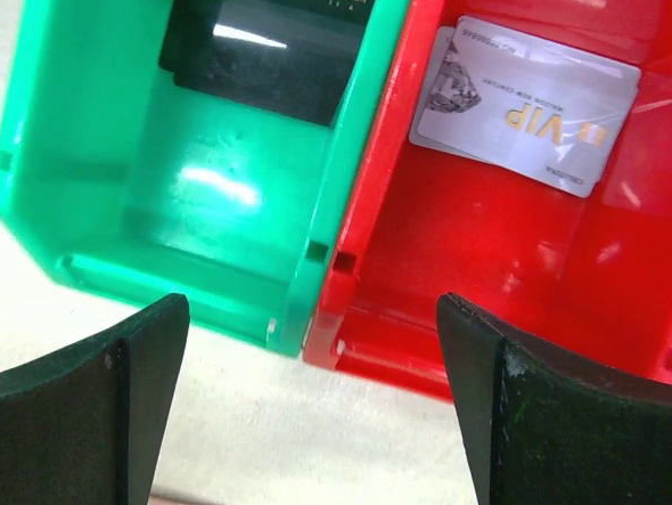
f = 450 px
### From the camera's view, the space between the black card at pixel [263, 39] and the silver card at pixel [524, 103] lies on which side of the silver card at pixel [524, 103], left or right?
left

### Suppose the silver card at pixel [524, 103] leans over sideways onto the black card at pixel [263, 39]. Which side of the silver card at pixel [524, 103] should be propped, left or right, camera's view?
left

